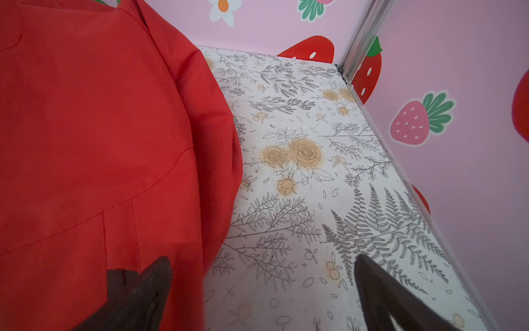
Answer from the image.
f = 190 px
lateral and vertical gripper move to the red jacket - 3.8in left and 1.9in up
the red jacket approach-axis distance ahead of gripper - 2.2in
